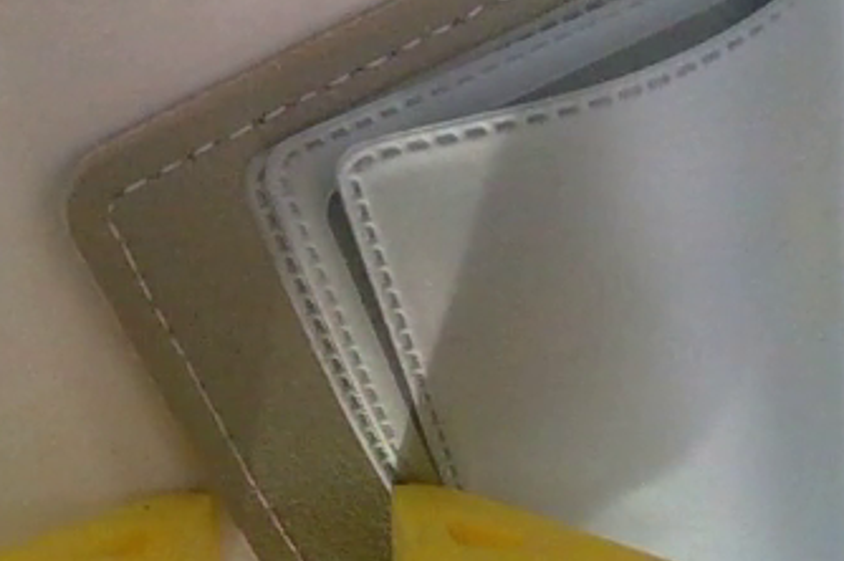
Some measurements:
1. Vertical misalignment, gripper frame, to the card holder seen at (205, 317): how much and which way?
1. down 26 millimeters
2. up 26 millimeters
2
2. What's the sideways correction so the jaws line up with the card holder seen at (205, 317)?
Left 8 millimeters.
